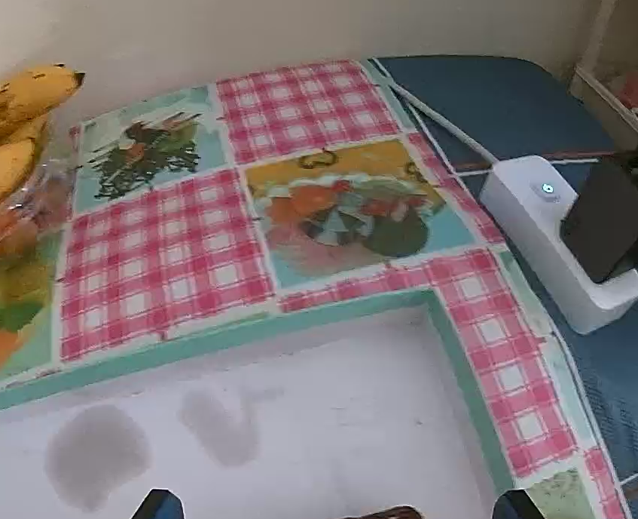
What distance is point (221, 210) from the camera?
28.4cm

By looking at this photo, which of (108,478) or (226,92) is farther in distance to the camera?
(226,92)

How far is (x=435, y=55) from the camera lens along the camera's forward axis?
1.378 feet

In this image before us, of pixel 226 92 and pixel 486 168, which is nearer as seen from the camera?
pixel 486 168

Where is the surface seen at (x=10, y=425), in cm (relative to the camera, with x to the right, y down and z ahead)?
(-16.6, 7.6, 19.5)

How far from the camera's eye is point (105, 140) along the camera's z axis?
0.35m

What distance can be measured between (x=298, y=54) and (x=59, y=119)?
21.8 centimetres

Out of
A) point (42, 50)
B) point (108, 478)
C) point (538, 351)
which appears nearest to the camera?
point (108, 478)

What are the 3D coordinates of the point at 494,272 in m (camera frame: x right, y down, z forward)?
(0.096, 0.004, 0.243)

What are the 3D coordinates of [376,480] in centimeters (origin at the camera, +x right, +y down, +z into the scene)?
(2.5, 9.4, 18.1)

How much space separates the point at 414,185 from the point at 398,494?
0.19m

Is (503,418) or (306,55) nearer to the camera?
(503,418)

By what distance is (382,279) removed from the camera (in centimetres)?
24.1

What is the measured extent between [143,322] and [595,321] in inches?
9.70

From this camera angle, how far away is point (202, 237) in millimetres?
268

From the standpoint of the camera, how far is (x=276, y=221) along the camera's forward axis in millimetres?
273

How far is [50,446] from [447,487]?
196 millimetres

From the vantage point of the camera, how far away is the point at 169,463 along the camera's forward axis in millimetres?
187

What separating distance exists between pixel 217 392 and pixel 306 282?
73 millimetres

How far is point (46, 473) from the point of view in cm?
18.3

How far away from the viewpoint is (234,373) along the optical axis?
213 mm

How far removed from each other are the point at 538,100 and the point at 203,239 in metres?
0.32

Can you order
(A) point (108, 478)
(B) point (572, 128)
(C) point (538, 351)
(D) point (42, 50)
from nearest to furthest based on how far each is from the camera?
(A) point (108, 478) → (C) point (538, 351) → (D) point (42, 50) → (B) point (572, 128)
